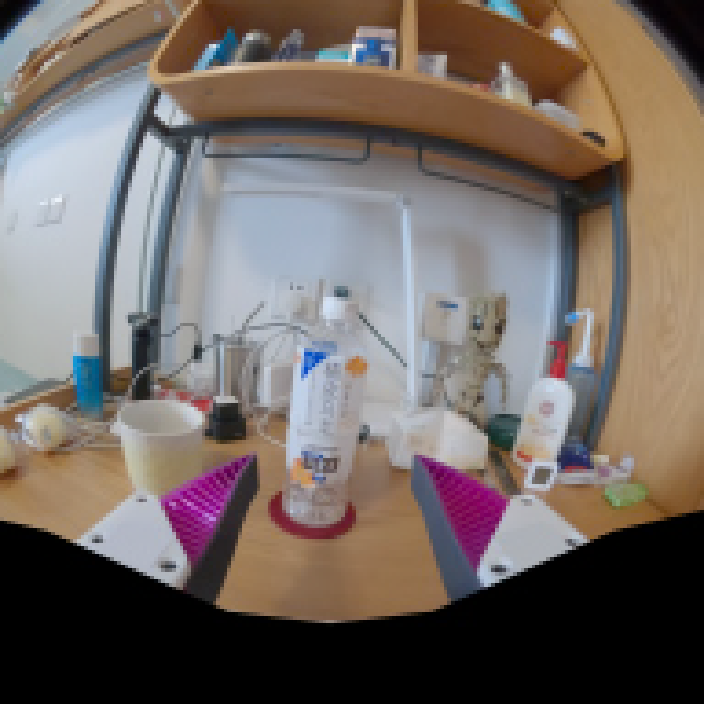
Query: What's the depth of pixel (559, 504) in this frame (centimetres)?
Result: around 30.9 centimeters
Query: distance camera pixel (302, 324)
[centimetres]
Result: around 59.2 centimeters
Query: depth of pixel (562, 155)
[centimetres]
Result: around 36.2 centimeters
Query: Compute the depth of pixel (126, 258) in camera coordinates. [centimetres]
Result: around 57.7 centimeters
